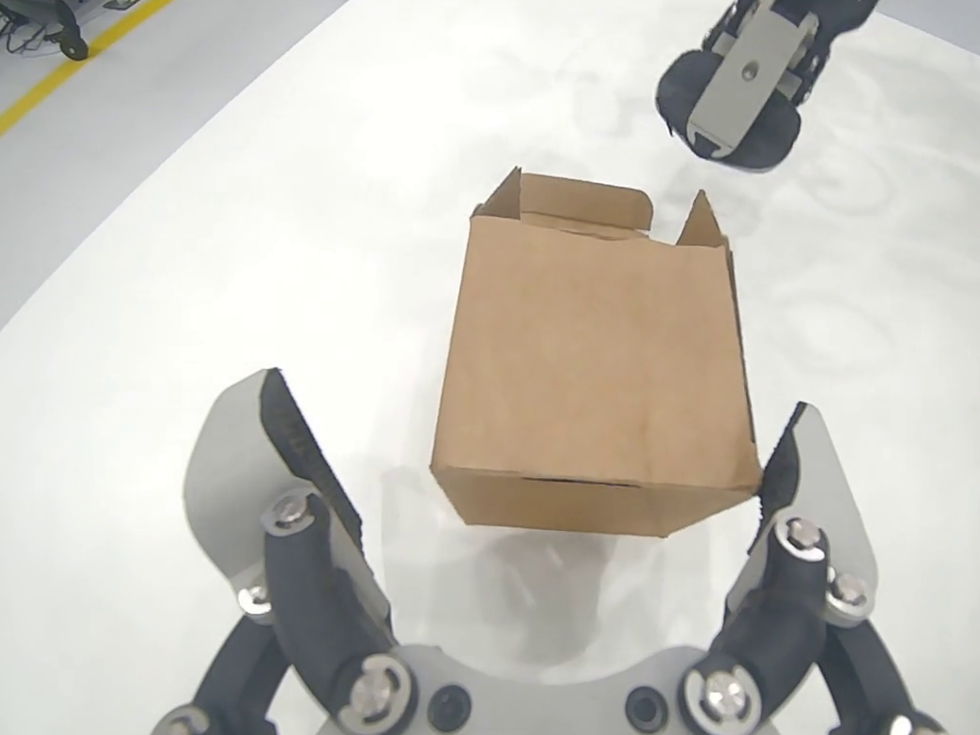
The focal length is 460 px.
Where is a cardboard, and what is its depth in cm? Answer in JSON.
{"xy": [597, 396], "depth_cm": 10.9}
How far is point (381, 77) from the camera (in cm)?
29.3
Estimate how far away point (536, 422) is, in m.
0.10
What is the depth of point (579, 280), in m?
0.12
